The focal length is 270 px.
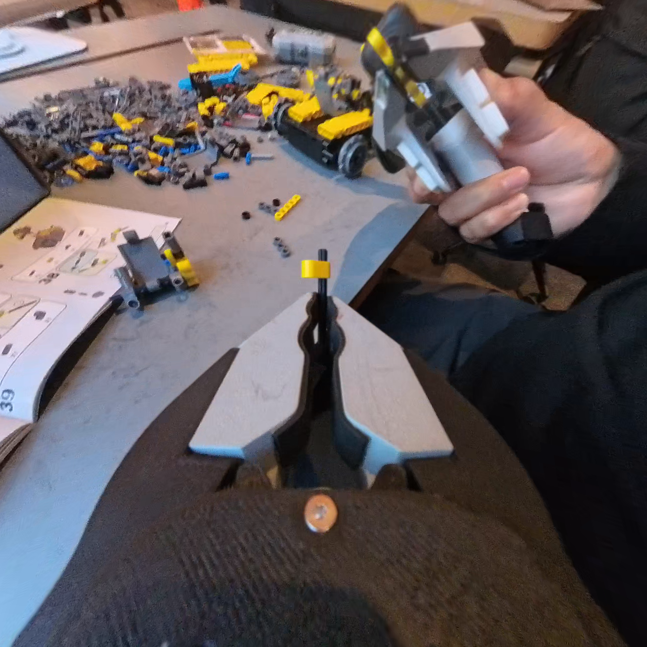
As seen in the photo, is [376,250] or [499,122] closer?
[499,122]

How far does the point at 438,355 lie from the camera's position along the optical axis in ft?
0.963

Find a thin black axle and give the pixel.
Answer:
(322,308)

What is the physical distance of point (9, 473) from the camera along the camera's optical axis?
14.2cm

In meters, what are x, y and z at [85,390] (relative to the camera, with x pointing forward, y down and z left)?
(0.167, 0.041, 0.147)

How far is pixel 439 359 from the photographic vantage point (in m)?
0.291

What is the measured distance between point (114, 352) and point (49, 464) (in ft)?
0.219

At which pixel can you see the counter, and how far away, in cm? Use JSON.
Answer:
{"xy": [210, 336], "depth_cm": 19.2}

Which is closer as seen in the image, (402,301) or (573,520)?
(573,520)

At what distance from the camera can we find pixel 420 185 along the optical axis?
20.9 cm

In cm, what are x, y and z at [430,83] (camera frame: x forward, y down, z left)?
(13.3, -11.8, -5.3)

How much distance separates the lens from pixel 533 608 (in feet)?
0.130

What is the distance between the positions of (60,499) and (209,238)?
200mm

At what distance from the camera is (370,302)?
1.134ft

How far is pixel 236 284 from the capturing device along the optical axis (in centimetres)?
21.8

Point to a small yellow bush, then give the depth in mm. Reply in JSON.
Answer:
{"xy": [315, 269], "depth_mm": 130}

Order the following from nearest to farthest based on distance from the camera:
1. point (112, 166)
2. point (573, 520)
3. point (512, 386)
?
point (573, 520)
point (512, 386)
point (112, 166)

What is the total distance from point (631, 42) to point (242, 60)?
2.948 feet

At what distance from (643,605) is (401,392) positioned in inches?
4.98

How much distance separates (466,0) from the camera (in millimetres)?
466
